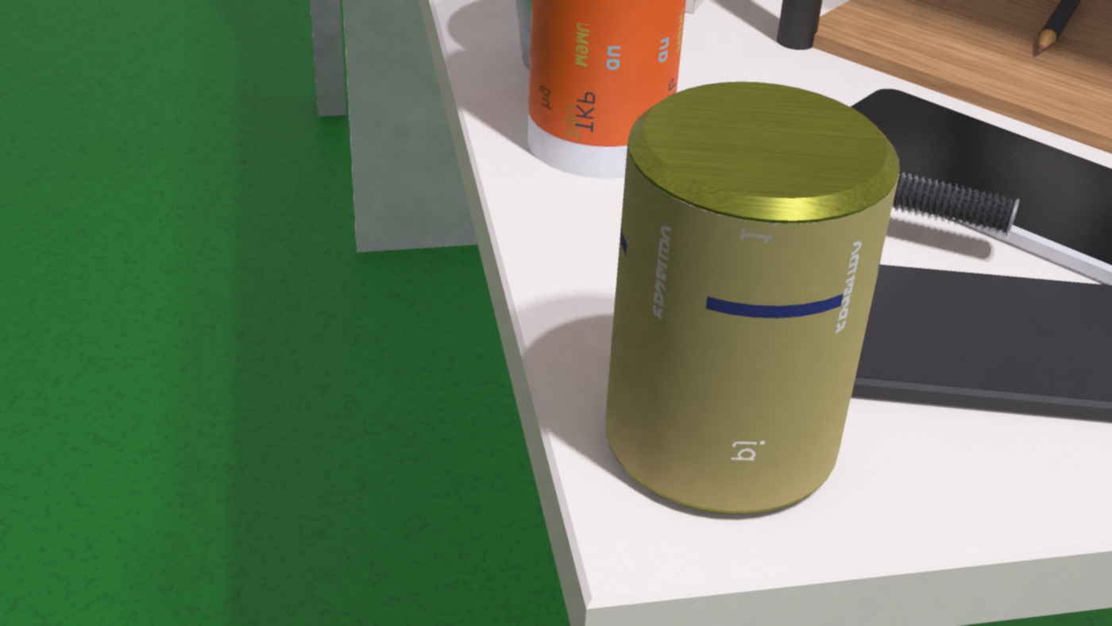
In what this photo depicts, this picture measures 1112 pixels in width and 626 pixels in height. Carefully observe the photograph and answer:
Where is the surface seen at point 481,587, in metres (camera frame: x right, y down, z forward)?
(-0.086, 0.318, 1.571)

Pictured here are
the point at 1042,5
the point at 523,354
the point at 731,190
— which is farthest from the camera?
the point at 1042,5

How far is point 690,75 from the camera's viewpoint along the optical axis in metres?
0.647

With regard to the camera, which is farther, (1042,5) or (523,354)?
(1042,5)

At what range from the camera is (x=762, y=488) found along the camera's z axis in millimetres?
396

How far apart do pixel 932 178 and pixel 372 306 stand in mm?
1515

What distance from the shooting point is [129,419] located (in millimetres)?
1785

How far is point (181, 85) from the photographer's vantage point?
2.565m

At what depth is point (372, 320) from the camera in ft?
6.507

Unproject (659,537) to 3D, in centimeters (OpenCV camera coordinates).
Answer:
(3.0, 6.6, 39.7)

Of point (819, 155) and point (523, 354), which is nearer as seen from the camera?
point (819, 155)

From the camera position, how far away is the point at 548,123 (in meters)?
0.561

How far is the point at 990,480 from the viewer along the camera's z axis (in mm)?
423

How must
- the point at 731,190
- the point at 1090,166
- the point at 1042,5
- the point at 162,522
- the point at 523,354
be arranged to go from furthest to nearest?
the point at 162,522, the point at 1042,5, the point at 1090,166, the point at 523,354, the point at 731,190

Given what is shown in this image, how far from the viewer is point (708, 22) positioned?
69.9cm

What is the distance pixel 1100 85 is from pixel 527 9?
27.3 cm

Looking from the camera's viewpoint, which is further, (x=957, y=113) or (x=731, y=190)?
(x=957, y=113)

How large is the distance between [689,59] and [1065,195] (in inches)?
7.69

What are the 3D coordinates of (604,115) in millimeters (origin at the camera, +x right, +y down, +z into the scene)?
(19, -80, 548)

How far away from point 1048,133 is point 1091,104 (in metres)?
0.030

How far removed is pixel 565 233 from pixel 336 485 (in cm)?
122.7

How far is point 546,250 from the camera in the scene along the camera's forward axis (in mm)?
519

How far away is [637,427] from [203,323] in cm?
164.9
